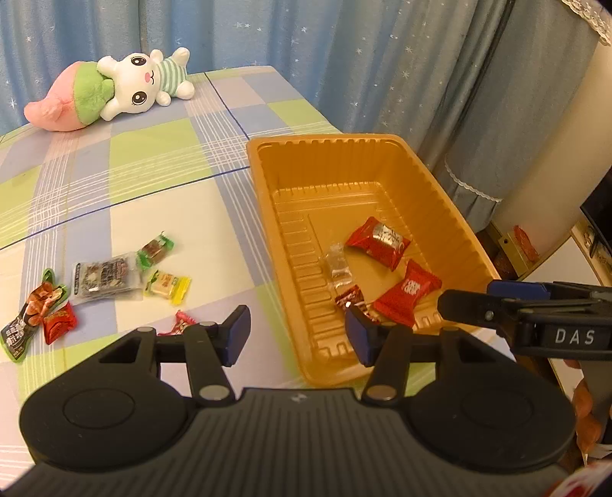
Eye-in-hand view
What's the z-distance of the spot at pixel (260, 90) from the camera? No need to be exact. Reply in plain English.
Answer:
The spot at pixel (260, 90) sits about 53 cm away.
Where along the depth axis is the spot at pixel (287, 213), counting from the camera? No need to be exact. Reply in plain English.
Answer:
Its depth is about 34 cm.
Tell me the distance from the viewpoint to the spot at pixel (358, 167). No need to be exact. Reply in plain English.
Answer:
Around 37 cm.
Find the distance between the spot at pixel (512, 175) and the camera. No need to be exact. Reply in plain English.
Answer:
I'd say 97 cm.
The spot at pixel (327, 370): less than 30 cm from camera? Reply YES or NO.
Answer:
YES
If I drew a straight line from the spot at pixel (165, 77) to the spot at pixel (327, 370), how long would it be? No need to be exact. Reply in plain English.
Answer:
Around 55 cm.
Estimate the real-world distance between the spot at pixel (287, 213) and the spot at pixel (512, 175). No need to be exact. Reply in plain English.
Answer:
Looks like 117 cm.
Checking: how far is the spot at pixel (260, 90) from the spot at pixel (358, 167)? No need to be exact. Reply in plain English.
Answer:
It's about 31 cm.
